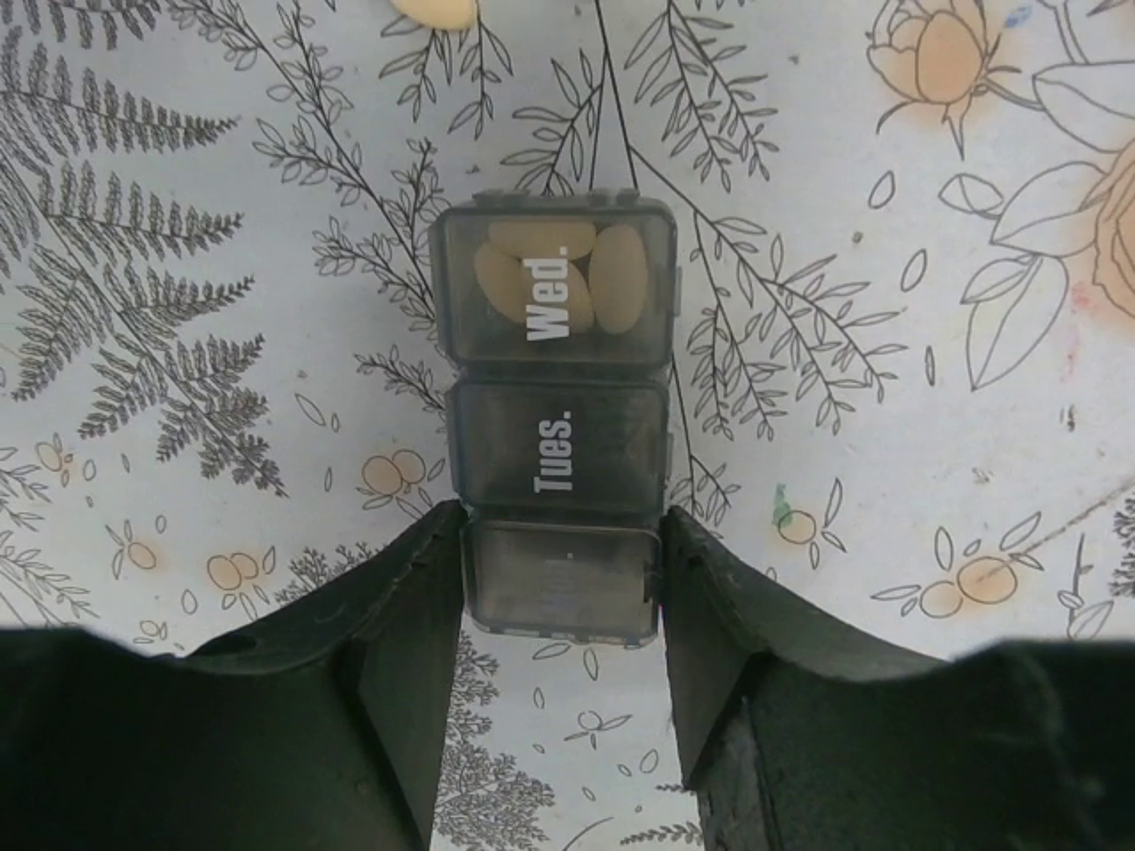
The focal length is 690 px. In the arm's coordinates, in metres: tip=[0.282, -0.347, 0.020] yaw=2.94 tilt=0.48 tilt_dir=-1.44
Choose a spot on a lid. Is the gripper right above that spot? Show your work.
Lid: pixel (580, 584)
Going straight down, the gripper lands at: (561, 521)
Offset right in the picture ≈ 0.007 m
Offset up in the picture ≈ -0.004 m
Picture right, in the arm's axes = (cos(yaw), sin(yaw)) = (cos(2.94), sin(2.94)) = (-0.980, 0.200)
Picture up, in the arm's axes = (-sin(yaw), cos(yaw)) = (-0.200, -0.980)
Move = offset right × picture right + offset up × picture up = 0.007 × (-0.980, 0.200) + (-0.004) × (-0.200, -0.980) = (-0.006, 0.005) m
New position = tip + move = (0.282, -0.347) + (-0.006, 0.005) = (0.276, -0.342) m
Length of the move = √((-0.006)² + 0.005²) = 0.008 m
Lined up (within 0.02 m)? 0.008 < 0.02, so yes
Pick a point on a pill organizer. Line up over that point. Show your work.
Pill organizer: pixel (557, 293)
Going straight down, the gripper lands at: (561, 521)
Offset right in the picture ≈ 0.002 m
Offset up in the picture ≈ 0.054 m
Picture right, in the arm's axes = (cos(yaw), sin(yaw)) = (cos(2.94), sin(2.94)) = (-0.980, 0.200)
Picture up, in the arm's axes = (-sin(yaw), cos(yaw)) = (-0.200, -0.980)
Move = offset right × picture right + offset up × picture up = 0.002 × (-0.980, 0.200) + 0.054 × (-0.200, -0.980) = (-0.013, -0.053) m
New position = tip + move = (0.282, -0.347) + (-0.013, -0.053) = (0.269, -0.400) m
Length of the move = √((-0.013)² + (-0.053)²) = 0.055 m
Lined up before moving (within 0.02 m)? 0.055 ≥ 0.02, so no
